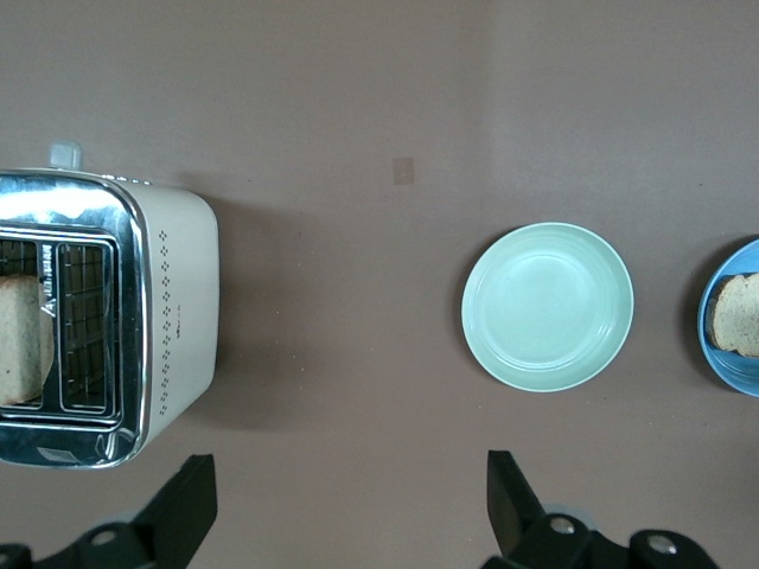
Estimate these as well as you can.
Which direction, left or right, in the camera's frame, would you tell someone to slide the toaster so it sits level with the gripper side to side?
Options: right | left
right
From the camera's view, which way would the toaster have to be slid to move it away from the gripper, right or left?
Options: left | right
left
